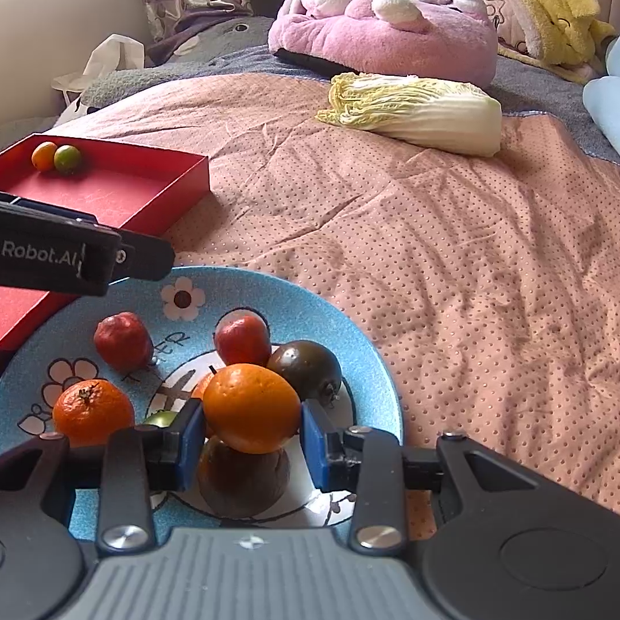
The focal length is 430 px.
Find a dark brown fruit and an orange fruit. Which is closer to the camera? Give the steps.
Dark brown fruit: at (306, 364), depth ≈ 20.1 cm
Orange fruit: at (252, 406), depth ≈ 12.8 cm
Depths: 12.8 < 20.1
Answer: orange fruit
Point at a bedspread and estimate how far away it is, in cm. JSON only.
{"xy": [513, 292], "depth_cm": 25.3}
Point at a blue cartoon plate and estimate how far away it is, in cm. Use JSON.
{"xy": [182, 310], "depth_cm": 26.1}
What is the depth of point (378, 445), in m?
0.089
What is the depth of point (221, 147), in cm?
41.3
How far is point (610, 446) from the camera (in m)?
0.165
